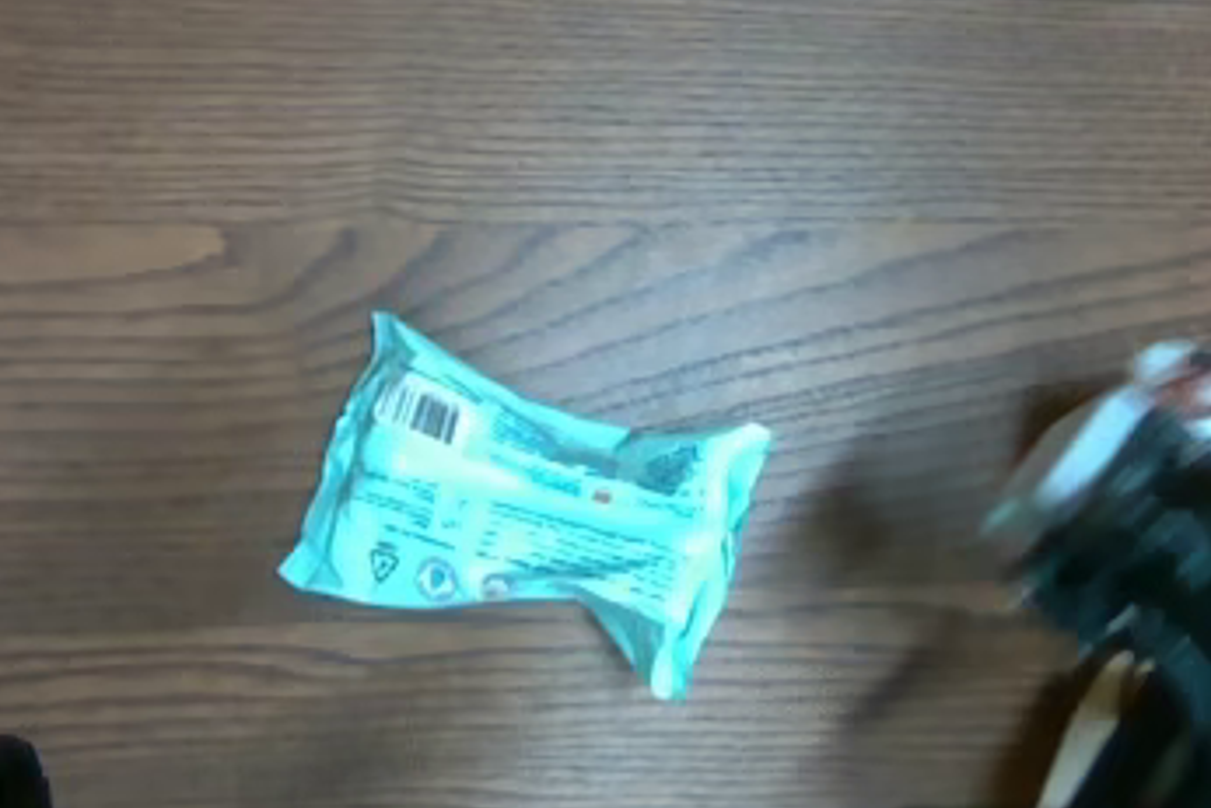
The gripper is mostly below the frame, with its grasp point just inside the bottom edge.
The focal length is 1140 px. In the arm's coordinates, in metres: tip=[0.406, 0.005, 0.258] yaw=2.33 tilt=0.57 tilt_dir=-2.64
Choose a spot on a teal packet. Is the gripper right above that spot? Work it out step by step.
Teal packet: at (495, 501)
Spot straight below the gripper: (499, 597)
Gap right in the image ≈ -0.002 m
Gap up in the image ≈ 0.027 m
Image right, in the arm's axes = (cos(yaw), sin(yaw)) = (cos(2.33), sin(2.33)) = (-0.688, 0.725)
Image up, in the arm's axes = (-sin(yaw), cos(yaw)) = (-0.725, -0.688)
Move = gap right × image right + gap up × image up = -0.002 × (-0.688, 0.725) + 0.027 × (-0.725, -0.688) = (-0.018, -0.020) m
Goal = tip + move = (0.406, 0.005) + (-0.018, -0.020) = (0.388, -0.015) m
Distance to move = √((-0.018)² + (-0.020)²) = 0.027 m
Lined up (within 0.02 m)? 0.027 ≥ 0.02, so no
